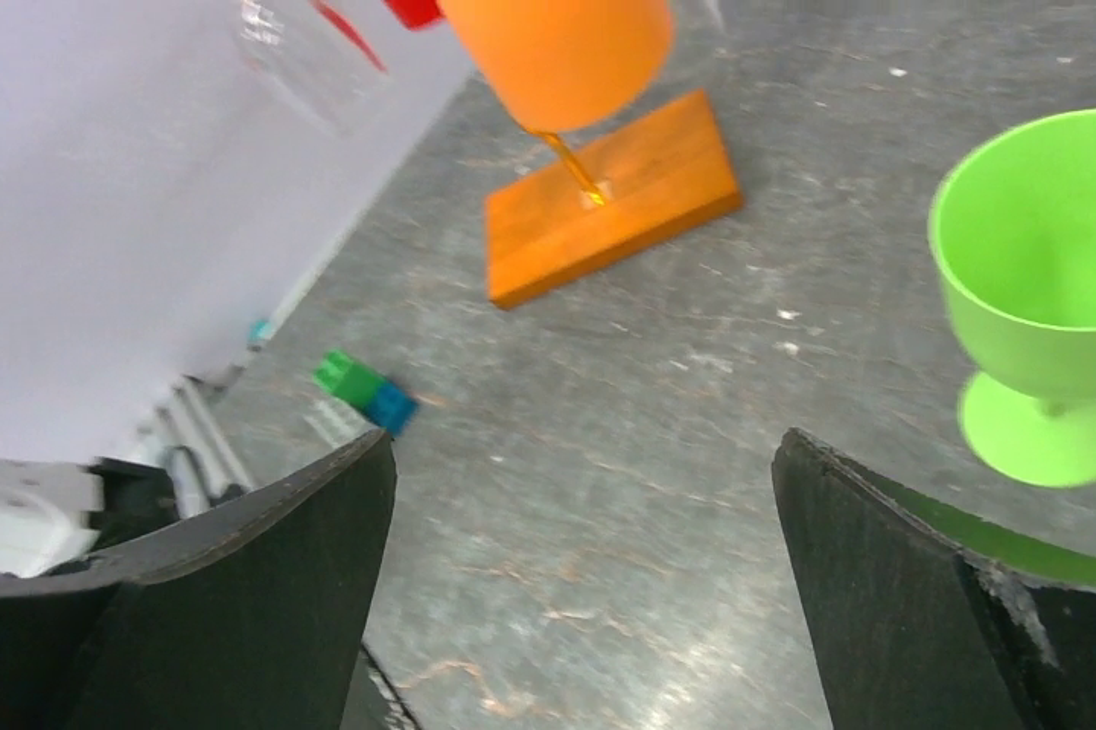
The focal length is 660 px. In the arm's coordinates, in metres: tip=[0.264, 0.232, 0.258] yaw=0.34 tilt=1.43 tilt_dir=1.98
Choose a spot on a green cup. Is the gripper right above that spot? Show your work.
Green cup: at (1084, 212)
Where the gripper would land: (804, 614)
Gap right in the image ≈ 0.146 m
Gap up in the image ≈ 0.113 m
Image right, in the arm's axes = (cos(yaw), sin(yaw)) = (cos(0.34), sin(0.34)) = (0.943, 0.333)
Image up, in the arm's axes = (-sin(yaw), cos(yaw)) = (-0.333, 0.943)
Move = gap right × image right + gap up × image up = 0.146 × (0.943, 0.333) + 0.113 × (-0.333, 0.943) = (0.100, 0.155) m
Target = tip + move = (0.264, 0.232) + (0.100, 0.155) = (0.364, 0.387) m
Length of the move = √(0.100² + 0.155²) = 0.184 m
Lined up (within 0.02 m)? 0.184 ≥ 0.02, so no
